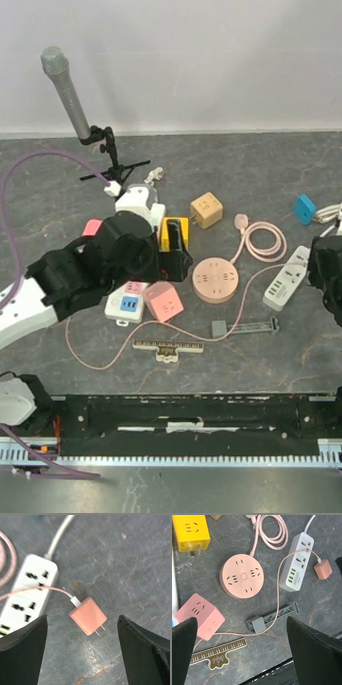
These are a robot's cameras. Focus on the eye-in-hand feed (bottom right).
Query: tool tip to the pink cube at 200,616, distance please
In cm, please. Reply in plain English.
Result: I'd put it at 14.2 centimeters.
Query: How far across, left or right, is the strip at 296,561 from the jaws in cm? Reply in plain English.
Result: Estimate: 14.3 centimeters to the right.
Query: Test item: indicate whether the plug at 322,571 is located left or right of the gripper. Reply in plain English.
Result: That's right.
Query: How much farther forward along the gripper's pointing direction is the strip at 296,561 than the fingertips in cm? Reply in plain English.
Result: Estimated 25.3 centimeters.
Query: Project the fingertip-to-plug at 322,571 vector onto the approach axis: how long is it in cm? Reply in plain English.
Result: Roughly 26.1 centimeters.
